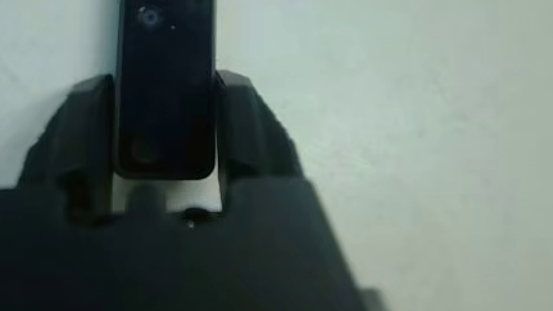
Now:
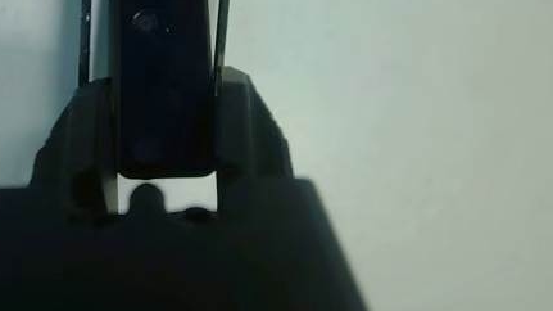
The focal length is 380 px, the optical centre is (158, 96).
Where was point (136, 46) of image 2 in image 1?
moved
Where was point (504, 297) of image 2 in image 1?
out of view
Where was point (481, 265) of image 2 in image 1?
out of view
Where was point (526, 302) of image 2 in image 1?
out of view
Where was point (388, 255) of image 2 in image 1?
out of view
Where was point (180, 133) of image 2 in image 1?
moved
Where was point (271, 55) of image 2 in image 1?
out of view
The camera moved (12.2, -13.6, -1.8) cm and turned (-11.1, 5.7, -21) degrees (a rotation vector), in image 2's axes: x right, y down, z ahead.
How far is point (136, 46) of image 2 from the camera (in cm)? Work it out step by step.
Same point in image 1: it moved, so can't triangulate
Estimated depth ≈ 10.9 cm
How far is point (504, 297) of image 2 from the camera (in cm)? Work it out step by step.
Same point in image 1: out of view, so can't triangulate
Estimated depth ≈ 20.8 cm
